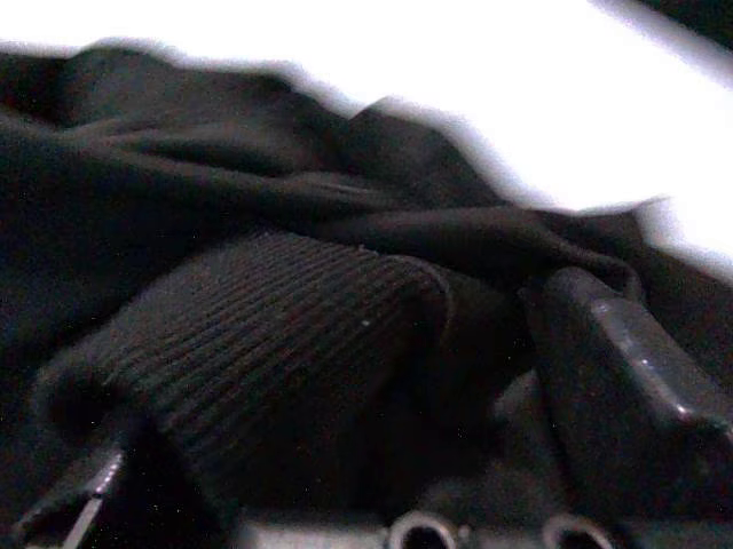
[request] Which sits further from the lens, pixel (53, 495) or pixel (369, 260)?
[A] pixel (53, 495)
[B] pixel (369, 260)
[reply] B
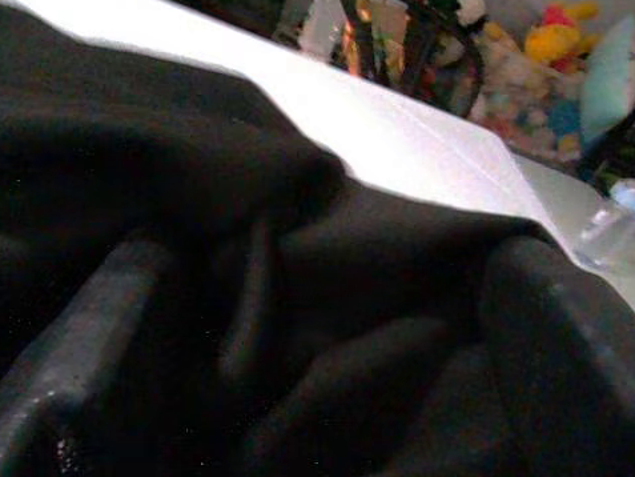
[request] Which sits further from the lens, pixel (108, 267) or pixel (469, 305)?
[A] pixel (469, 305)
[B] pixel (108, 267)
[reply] A
